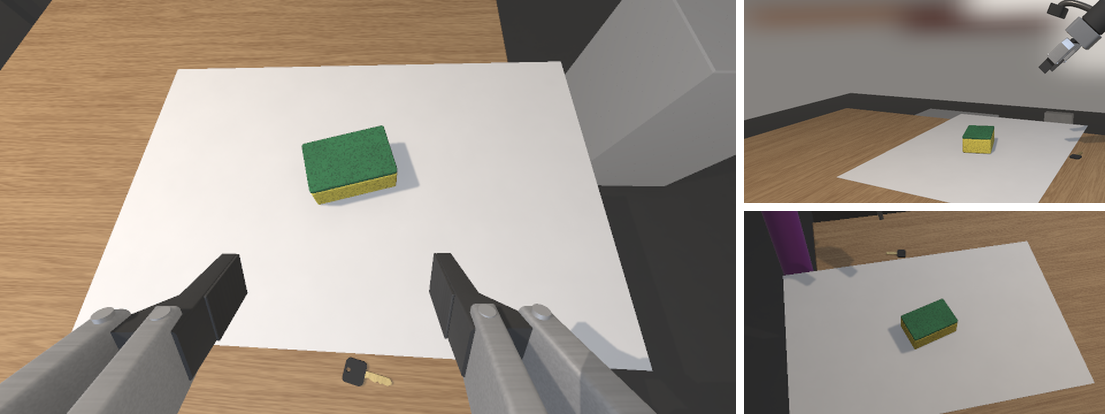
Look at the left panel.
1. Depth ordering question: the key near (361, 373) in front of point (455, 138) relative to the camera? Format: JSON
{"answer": true}
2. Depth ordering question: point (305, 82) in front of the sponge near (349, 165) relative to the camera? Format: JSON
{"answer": false}
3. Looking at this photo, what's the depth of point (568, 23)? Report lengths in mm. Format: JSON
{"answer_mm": 1684}
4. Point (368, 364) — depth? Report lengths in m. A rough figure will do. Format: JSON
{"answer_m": 0.26}
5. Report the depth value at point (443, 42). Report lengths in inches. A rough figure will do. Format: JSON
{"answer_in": 16}
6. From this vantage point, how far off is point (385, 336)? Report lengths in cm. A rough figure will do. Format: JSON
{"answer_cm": 26}
